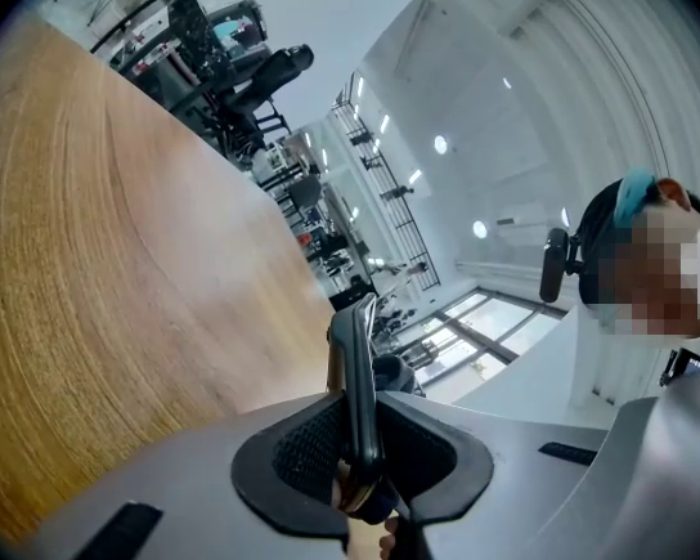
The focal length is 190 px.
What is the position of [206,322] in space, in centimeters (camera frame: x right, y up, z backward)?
(-11.9, -3.3, -13.8)

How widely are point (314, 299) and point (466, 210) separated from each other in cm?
669.3

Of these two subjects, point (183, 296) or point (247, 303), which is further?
point (247, 303)

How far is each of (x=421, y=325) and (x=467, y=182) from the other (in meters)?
4.58

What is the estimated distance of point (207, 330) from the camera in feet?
0.44

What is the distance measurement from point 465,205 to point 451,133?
2.25 m

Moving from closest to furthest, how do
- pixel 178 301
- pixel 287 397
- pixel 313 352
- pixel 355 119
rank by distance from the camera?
pixel 178 301 → pixel 287 397 → pixel 313 352 → pixel 355 119

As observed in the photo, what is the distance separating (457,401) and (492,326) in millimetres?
2426

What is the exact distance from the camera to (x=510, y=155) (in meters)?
3.43

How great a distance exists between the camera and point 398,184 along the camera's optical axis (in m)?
6.28

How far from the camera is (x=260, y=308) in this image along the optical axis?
0.24m

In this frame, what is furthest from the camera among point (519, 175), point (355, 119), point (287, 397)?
point (355, 119)

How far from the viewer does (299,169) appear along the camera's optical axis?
2797 millimetres

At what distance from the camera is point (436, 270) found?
21.588 ft

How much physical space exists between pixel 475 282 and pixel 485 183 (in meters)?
3.16

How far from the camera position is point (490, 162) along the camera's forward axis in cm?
405.8

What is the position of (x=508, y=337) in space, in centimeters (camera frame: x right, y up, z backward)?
(338.8, -118.0, -332.7)

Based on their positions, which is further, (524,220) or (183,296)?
(524,220)

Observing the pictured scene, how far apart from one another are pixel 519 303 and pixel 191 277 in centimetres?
604.7

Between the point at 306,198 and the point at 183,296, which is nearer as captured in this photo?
the point at 183,296

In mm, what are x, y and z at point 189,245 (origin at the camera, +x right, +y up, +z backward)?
(-154, 36, -158)

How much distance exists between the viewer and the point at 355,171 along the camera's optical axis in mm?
5740

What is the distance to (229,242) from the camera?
242 mm
